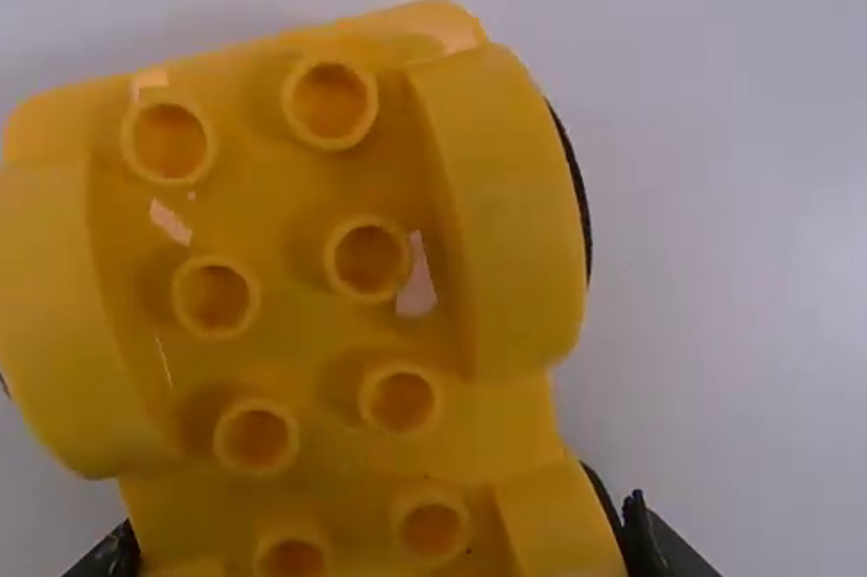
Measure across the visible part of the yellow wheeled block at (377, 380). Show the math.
Real size ≈ 5.0 cm
Endpoints: (36, 431), (566, 353)
Size in the image = √((566 - 36)² + (431 - 353)²) = 536 px
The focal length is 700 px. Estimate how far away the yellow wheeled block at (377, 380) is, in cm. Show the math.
Depth = focal length × real size / size in the image = 700 × 5.0 / 536 = 6.5 cm
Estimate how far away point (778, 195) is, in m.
0.100
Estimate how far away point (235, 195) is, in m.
0.065
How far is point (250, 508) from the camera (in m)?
0.074
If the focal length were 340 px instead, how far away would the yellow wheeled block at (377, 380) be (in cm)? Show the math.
Depth = focal length × real size / size in the image = 340 × 5.0 / 536 = 3.2 cm
